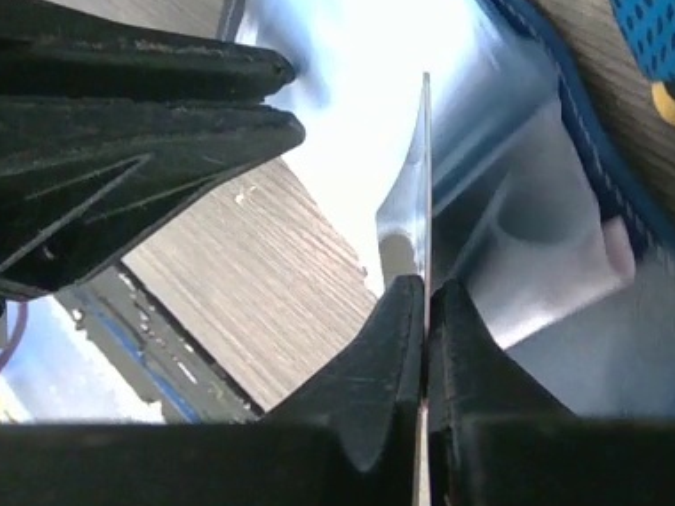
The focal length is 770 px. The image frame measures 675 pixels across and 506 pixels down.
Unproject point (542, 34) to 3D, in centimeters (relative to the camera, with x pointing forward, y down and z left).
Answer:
(13.7, -4.1, -3.8)

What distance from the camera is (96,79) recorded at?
18.6 centimetres

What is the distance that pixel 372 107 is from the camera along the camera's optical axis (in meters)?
0.181

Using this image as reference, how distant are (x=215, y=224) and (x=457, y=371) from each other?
0.709ft

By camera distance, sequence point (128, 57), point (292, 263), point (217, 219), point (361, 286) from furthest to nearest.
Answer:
point (217, 219) → point (292, 263) → point (361, 286) → point (128, 57)

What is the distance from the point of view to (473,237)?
0.159m

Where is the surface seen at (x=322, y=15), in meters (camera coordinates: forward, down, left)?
(0.178, -0.056, 0.003)

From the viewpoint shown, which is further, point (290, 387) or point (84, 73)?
point (290, 387)

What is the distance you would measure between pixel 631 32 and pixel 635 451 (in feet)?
0.269

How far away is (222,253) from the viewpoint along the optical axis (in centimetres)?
30.7

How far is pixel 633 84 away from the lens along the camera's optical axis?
0.131m

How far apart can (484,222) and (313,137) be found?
6.6 cm

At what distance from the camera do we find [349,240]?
21.8 cm

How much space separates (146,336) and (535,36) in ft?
1.104

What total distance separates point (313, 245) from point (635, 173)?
0.127m

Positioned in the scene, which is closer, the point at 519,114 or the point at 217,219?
the point at 519,114

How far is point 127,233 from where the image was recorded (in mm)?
208

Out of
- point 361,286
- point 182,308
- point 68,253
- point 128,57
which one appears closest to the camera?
point 128,57

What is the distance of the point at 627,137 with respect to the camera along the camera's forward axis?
13.7cm

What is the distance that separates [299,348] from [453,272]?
0.139 meters

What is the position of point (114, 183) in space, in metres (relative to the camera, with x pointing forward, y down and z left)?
(0.187, -0.017, 0.051)

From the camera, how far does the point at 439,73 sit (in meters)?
0.157

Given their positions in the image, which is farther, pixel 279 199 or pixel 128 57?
pixel 279 199
